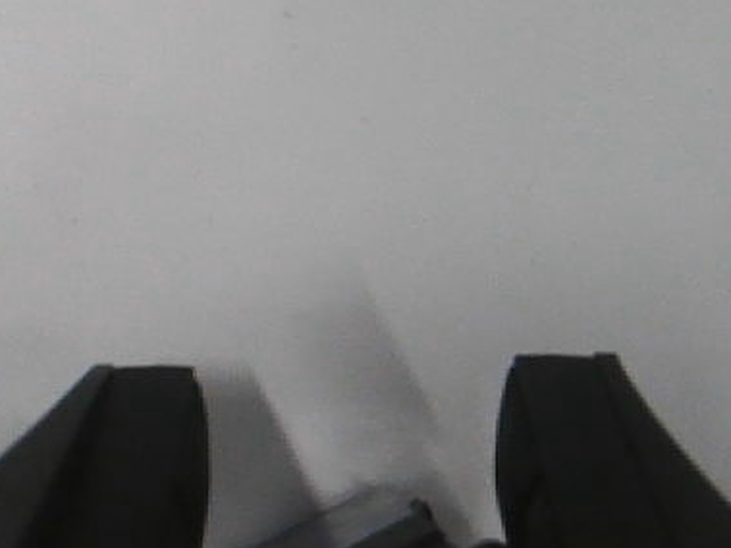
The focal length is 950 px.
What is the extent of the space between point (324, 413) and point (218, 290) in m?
0.023

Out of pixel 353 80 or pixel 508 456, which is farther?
pixel 353 80

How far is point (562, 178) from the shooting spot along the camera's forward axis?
148 millimetres

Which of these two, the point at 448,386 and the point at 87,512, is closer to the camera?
the point at 87,512

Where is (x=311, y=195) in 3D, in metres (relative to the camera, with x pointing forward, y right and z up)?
(0.141, -0.008, 0.012)

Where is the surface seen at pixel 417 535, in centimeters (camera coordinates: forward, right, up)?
(12.5, 0.7, -3.3)

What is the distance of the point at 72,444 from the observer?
95 millimetres

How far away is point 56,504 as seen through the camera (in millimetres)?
87

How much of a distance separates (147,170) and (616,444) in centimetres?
7.6

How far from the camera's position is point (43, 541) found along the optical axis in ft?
0.269

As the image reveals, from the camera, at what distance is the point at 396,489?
0.141m

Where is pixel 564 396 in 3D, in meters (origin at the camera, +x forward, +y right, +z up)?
(0.105, 0.021, -0.013)

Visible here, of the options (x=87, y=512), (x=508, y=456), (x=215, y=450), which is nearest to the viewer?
(x=87, y=512)

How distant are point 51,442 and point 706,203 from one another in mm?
105

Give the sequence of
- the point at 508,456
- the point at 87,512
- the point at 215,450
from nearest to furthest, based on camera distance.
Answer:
the point at 87,512 → the point at 508,456 → the point at 215,450

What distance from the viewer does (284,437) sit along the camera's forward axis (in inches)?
5.46

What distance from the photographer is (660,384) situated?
149 millimetres

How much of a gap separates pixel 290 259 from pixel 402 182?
0.021 meters

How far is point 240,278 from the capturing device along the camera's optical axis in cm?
13.9

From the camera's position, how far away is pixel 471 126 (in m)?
0.146

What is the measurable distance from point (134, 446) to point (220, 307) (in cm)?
4.1

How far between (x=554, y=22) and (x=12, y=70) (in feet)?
0.270

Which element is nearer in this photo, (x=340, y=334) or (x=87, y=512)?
(x=87, y=512)
